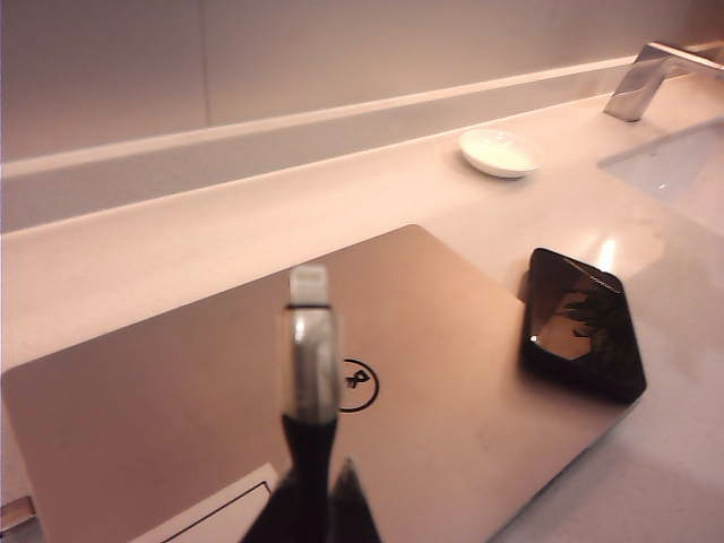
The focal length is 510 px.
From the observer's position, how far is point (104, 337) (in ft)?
1.039

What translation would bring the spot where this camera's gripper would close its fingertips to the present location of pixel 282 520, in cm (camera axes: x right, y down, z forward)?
(-0.5, 0.0, -1.5)

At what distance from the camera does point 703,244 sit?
1.798ft

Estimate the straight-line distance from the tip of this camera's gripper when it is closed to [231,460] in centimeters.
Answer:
19.4

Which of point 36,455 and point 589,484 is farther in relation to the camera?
point 589,484

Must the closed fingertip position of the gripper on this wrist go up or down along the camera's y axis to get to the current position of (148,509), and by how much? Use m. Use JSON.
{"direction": "down", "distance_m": 0.074}

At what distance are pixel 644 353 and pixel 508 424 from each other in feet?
0.542

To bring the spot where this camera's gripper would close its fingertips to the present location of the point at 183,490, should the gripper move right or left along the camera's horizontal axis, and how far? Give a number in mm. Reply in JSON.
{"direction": "left", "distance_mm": 83}

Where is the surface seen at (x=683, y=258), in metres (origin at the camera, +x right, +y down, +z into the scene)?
(0.314, -0.015, 0.520)

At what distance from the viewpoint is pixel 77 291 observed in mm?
373

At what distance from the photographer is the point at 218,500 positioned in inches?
9.90

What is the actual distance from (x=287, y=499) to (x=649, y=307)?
449mm

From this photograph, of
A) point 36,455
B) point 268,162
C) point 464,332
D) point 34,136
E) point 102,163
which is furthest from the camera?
point 268,162

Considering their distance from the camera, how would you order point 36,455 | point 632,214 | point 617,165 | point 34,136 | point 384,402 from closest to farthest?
point 36,455, point 384,402, point 34,136, point 632,214, point 617,165

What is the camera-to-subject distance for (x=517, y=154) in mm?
635

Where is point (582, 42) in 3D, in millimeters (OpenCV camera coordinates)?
(324, -355, 796)

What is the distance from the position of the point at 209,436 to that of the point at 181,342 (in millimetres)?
71

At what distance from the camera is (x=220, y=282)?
0.400m

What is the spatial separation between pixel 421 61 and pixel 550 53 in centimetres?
26.6

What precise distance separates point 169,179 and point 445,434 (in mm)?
339

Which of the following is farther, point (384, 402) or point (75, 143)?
point (75, 143)

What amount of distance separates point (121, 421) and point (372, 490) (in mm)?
139

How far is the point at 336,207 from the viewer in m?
0.506

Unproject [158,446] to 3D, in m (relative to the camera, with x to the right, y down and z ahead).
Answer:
(-0.111, 0.090, 0.268)

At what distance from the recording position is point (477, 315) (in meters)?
0.380

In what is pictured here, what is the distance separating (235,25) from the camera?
442 mm

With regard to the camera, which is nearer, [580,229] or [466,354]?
[466,354]
